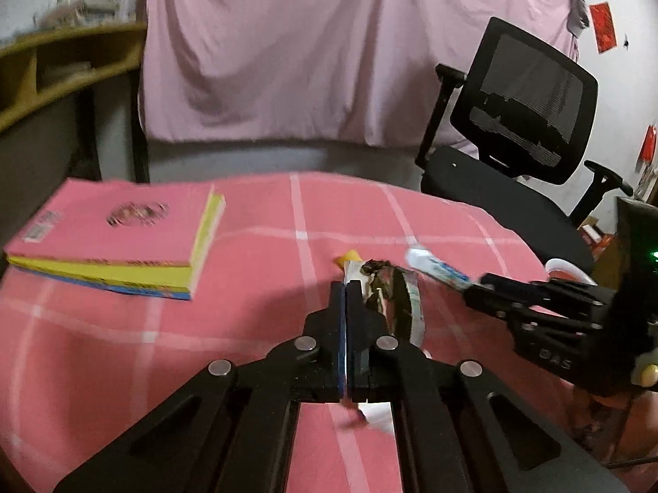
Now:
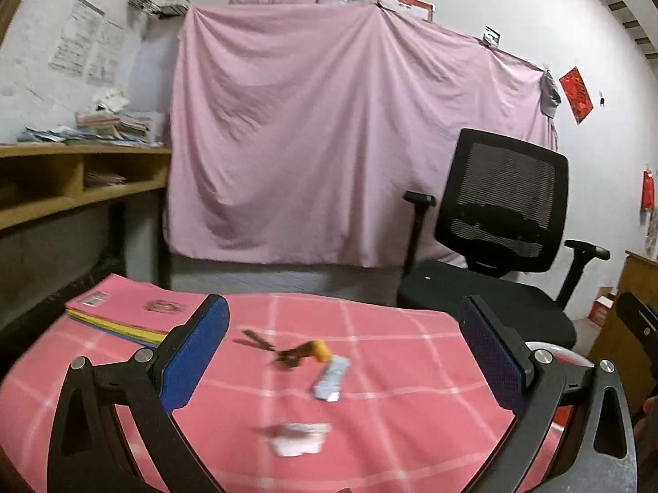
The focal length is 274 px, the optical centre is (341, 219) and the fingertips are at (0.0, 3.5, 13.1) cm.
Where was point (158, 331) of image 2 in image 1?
[128, 261]
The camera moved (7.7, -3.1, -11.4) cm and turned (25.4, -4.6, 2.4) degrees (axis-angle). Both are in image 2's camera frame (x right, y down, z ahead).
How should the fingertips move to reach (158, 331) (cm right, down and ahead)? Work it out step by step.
In image 1: (128, 261)
Lens distortion: too large to triangulate
Estimated depth ≈ 24.1 cm
Right of the camera ≈ -20.9 cm
Down from the camera ≈ 12.8 cm
Offset = (right, down, depth) - fingertips = (-20.9, 12.8, 24.1) - (0.0, 3.5, 13.1) = (-20.9, 9.3, 11.0) cm
Would closing now pinch that exact spot? no
